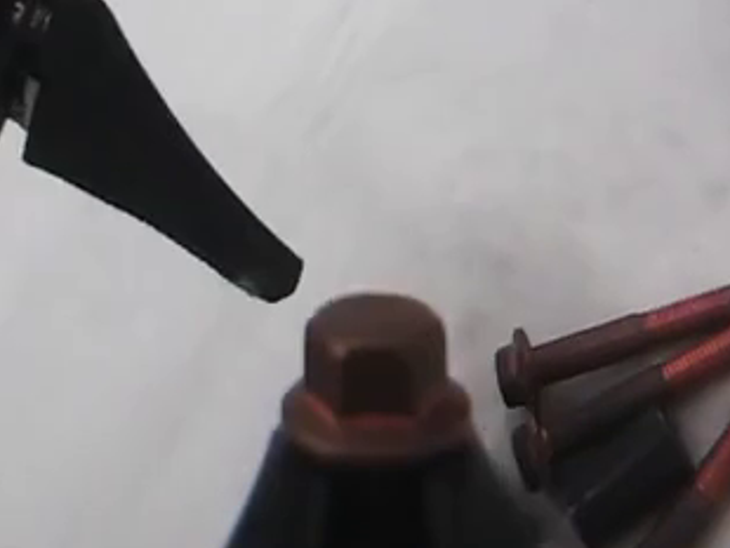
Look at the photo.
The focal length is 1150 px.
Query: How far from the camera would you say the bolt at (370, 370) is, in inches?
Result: 4.3 in
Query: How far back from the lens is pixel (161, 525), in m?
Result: 0.372 m
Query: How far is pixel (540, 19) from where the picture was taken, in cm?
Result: 38.1 cm
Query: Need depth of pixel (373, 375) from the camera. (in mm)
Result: 108 mm
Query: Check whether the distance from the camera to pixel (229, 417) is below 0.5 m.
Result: Yes
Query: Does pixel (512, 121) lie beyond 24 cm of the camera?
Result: Yes
